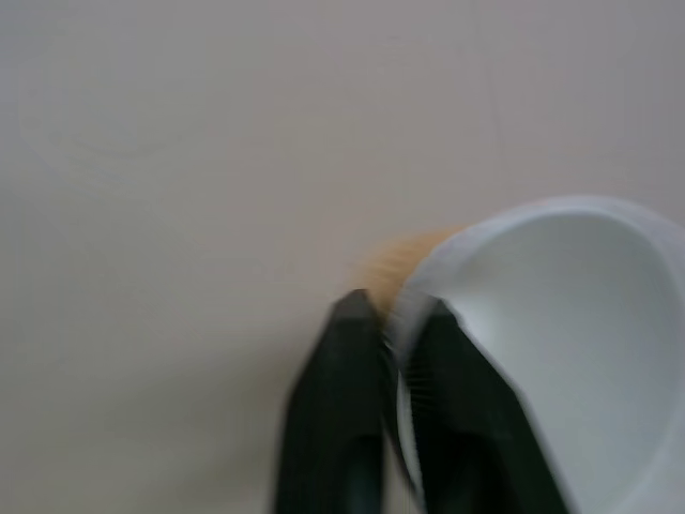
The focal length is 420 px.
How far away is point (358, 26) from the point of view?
0.560 feet

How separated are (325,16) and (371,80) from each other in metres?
0.030

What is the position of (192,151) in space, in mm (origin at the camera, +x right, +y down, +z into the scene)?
(-48, -35, 140)

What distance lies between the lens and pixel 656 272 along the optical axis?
100 millimetres

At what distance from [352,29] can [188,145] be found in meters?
0.084

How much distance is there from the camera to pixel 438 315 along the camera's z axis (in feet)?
0.251

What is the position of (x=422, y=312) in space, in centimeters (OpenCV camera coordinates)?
(1.6, 1.0, 7.8)

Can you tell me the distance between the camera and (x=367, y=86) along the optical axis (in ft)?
0.575

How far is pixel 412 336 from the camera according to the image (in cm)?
7.5

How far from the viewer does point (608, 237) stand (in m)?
0.094

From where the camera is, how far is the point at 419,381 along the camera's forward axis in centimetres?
7.0

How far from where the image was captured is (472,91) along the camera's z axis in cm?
20.5

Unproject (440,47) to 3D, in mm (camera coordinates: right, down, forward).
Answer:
(48, -97, 194)

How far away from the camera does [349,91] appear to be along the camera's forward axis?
0.171 meters
